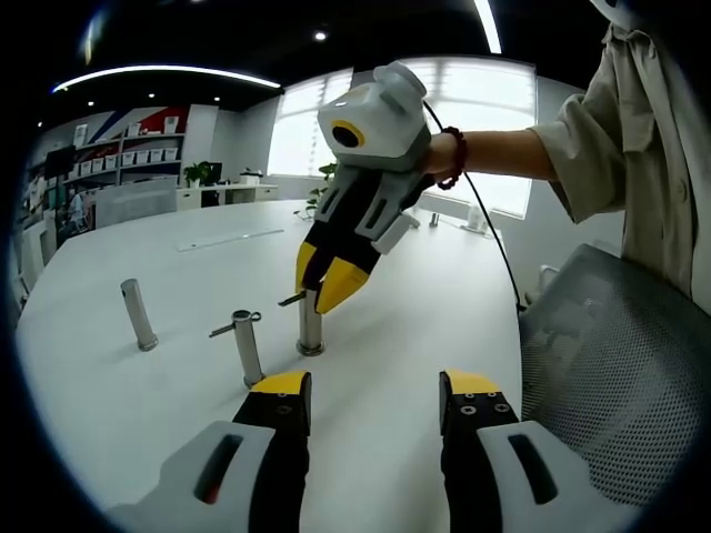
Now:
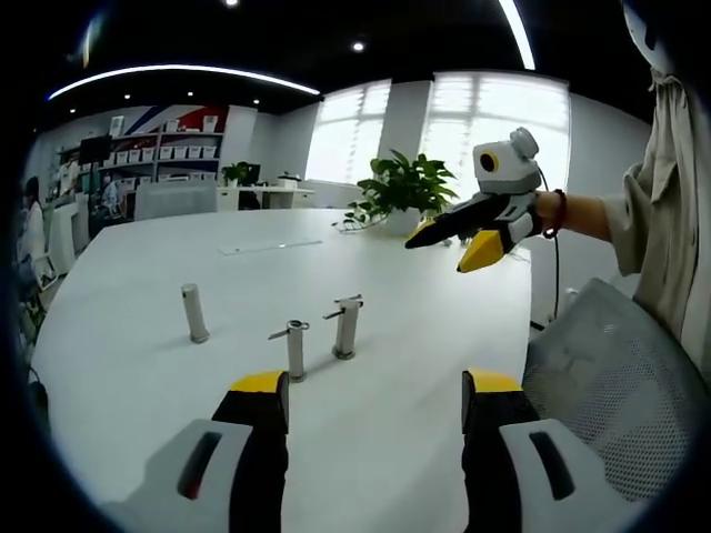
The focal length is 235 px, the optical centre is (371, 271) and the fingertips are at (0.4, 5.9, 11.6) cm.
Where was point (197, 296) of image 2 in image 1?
[138, 294]
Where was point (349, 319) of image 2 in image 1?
[311, 306]
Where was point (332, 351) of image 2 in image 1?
[297, 346]
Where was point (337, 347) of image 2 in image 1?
[301, 340]
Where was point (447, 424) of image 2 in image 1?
[426, 421]
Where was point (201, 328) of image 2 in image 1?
[147, 331]
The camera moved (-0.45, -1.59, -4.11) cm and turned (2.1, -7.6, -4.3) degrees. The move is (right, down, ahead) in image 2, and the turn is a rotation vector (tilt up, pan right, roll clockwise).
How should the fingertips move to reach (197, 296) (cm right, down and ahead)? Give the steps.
Match in image 1: (138, 294)
Lens distortion: too large to triangulate
Depth by eye ≈ 19.5 cm
Right of the camera ≈ -18.2 cm
Down from the camera ≈ 2.7 cm
Offset = (right, down, depth) - fingertips = (-18.2, 2.7, 19.5) - (0.4, 5.9, 11.6) = (-18.6, -3.2, 7.9) cm
Between the fingers? no
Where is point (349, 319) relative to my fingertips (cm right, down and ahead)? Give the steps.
Match in image 1: (311, 306)
Lens distortion: small
Corrected for the turn = (311, 306) rotated by (-2.1, 7.6, 4.3) degrees = (340, 310)
Shift in x = 340 - 349 = -9 px, too small to triangulate
Depth by eye ≈ 22.8 cm
Right of the camera ≈ -2.2 cm
Down from the camera ≈ 4.8 cm
Offset = (right, down, depth) - fingertips = (-2.2, 4.8, 22.8) - (0.4, 5.9, 11.6) = (-2.6, -1.1, 11.2) cm
Between the fingers? no
